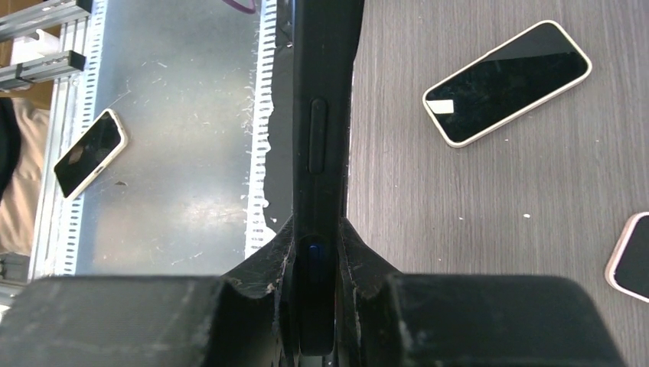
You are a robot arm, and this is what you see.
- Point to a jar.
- I don't see the jar anywhere in the frame.
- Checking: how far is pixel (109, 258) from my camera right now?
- 53 centimetres
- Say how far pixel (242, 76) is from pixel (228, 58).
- 4 centimetres
